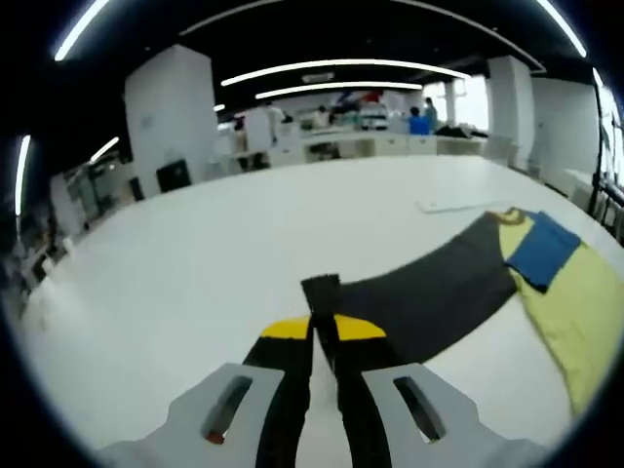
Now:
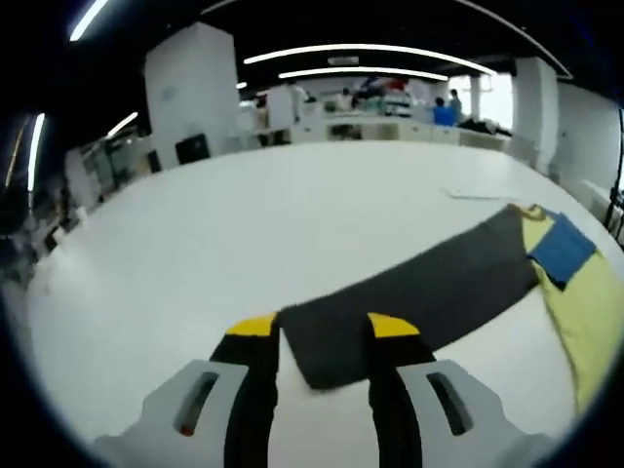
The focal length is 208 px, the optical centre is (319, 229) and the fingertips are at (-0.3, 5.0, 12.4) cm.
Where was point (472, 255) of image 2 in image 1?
[445, 272]
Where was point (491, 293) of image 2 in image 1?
[467, 308]
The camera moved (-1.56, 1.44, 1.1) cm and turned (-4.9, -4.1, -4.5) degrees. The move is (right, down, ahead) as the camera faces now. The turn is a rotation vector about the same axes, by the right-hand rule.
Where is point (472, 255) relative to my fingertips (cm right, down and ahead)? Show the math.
Match in image 1: (445, 272)
Lens distortion: too large to triangulate
Depth ≈ 20.4 cm
Right of the camera ≈ 18.8 cm
Down from the camera ≈ 3.3 cm
Offset = (right, down, depth) - fingertips = (18.8, 3.3, 20.4) - (-0.3, 5.0, 12.4) = (19.1, -1.7, 8.0) cm
Between the fingers? no
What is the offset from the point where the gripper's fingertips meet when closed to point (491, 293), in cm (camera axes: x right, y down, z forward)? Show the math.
Match in image 1: (467, 308)
Lens distortion: too large to triangulate
Depth ≈ 15.0 cm
Right of the camera ≈ 17.6 cm
Down from the camera ≈ 6.6 cm
Offset = (right, down, depth) - fingertips = (17.6, 6.6, 15.0) - (-0.3, 5.0, 12.4) = (17.9, 1.6, 2.6) cm
Between the fingers? no
